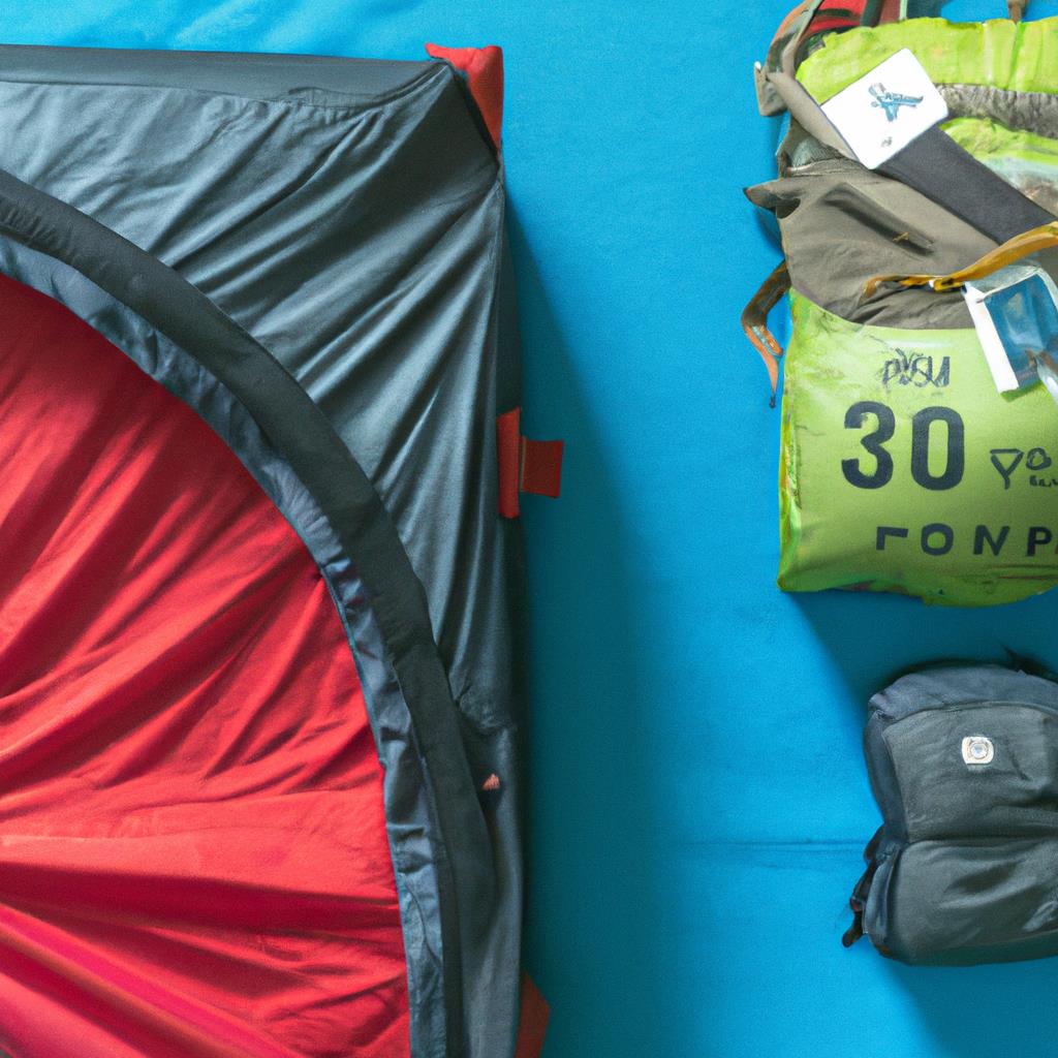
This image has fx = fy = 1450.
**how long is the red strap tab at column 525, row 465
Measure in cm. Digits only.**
7.9

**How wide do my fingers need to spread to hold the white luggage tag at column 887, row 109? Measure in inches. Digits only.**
2.2

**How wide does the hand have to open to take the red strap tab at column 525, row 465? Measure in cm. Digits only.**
4.6

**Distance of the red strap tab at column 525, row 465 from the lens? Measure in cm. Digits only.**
107.3

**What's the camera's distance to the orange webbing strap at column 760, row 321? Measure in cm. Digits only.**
111.0

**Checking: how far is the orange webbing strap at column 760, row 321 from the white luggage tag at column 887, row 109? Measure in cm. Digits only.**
18.2

